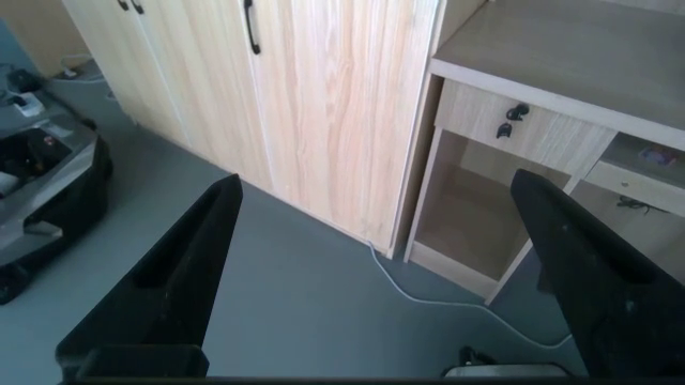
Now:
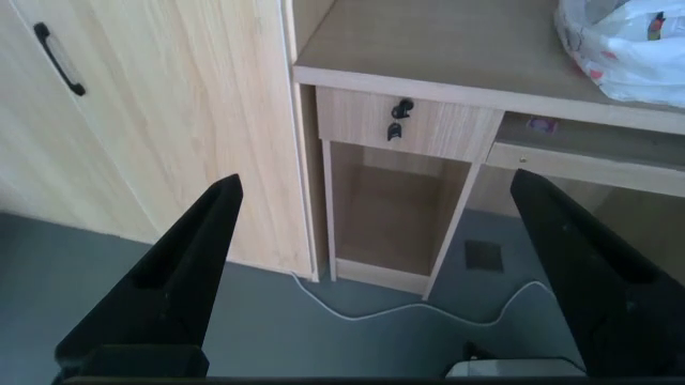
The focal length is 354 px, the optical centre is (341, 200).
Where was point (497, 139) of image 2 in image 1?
[602, 158]
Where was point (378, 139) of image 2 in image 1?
[487, 135]
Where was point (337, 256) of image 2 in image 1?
[416, 239]
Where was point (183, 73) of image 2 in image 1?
[340, 49]
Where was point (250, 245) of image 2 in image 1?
[344, 208]
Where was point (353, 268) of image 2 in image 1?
[427, 255]
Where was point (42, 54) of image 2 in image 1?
[240, 16]
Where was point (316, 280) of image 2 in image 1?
[389, 257]
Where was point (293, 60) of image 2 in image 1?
[432, 53]
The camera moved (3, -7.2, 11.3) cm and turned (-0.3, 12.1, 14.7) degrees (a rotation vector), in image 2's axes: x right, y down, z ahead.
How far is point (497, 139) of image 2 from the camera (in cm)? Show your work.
In image 1: (602, 158)
Lens distortion: small
With the camera's turn undone = (602, 158) rotated by (0.3, -12.1, -14.7) degrees = (485, 112)
Shift in y = 112 - 139 = -27 px
Pixels from centre = 112 - 200 = -88 px
Depth = (focal length · move down - pixels from centre · move ahead) / shift = (354 · (-7.2) - (-88) · 11.3) / (-27) = (-2548.8 - (-994.4)) / (-27) = -1554.4 / (-27) = 57.6 cm
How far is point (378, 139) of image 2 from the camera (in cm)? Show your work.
In image 1: (487, 135)
Lens distortion: small
With the camera's turn undone = (487, 135) rotated by (0.3, -12.1, -14.7) degrees = (386, 113)
Shift in y = 113 - 139 = -26 px
Pixels from centre = 113 - 200 = -87 px
Depth = (focal length · move down - pixels from centre · move ahead) / shift = (354 · (-7.2) - (-87) · 11.3) / (-26) = (-2548.8 - (-983.1)) / (-26) = -1565.7 / (-26) = 60.2 cm
